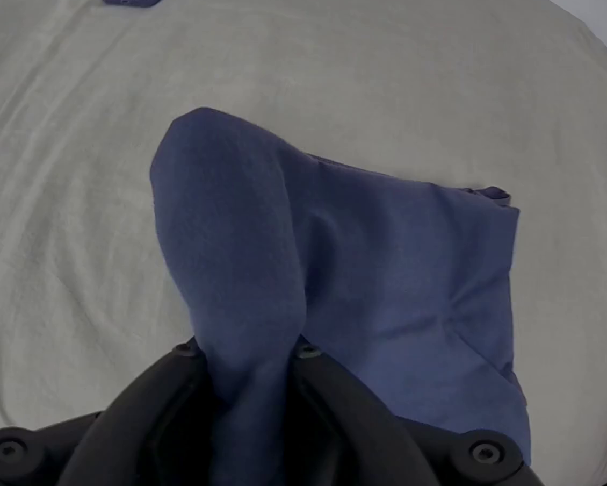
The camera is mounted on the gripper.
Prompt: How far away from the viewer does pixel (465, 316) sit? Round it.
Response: Pixel (465, 316) sits about 19 cm away.

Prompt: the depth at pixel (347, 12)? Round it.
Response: Depth: 26 cm.

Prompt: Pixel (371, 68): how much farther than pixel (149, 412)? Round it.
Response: 18 cm farther.

